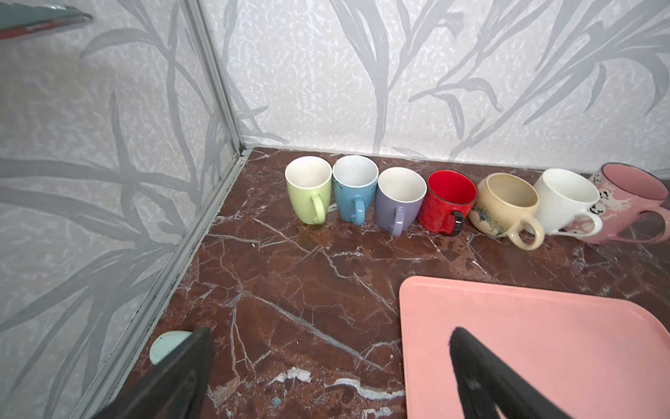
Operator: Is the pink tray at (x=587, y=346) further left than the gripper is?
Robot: no
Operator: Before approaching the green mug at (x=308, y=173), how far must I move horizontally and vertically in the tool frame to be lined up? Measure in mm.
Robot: left: 48 mm / down: 60 mm
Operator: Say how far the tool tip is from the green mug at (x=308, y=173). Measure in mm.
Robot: around 375 mm
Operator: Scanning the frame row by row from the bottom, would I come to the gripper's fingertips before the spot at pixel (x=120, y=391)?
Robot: no
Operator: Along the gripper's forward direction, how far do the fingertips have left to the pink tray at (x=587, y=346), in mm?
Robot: around 150 mm
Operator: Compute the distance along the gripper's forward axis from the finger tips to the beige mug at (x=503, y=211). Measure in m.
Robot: around 0.29 m
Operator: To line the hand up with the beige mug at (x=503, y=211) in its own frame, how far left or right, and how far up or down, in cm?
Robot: right: 29 cm / down: 9 cm
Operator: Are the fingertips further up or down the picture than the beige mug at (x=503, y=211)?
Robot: down
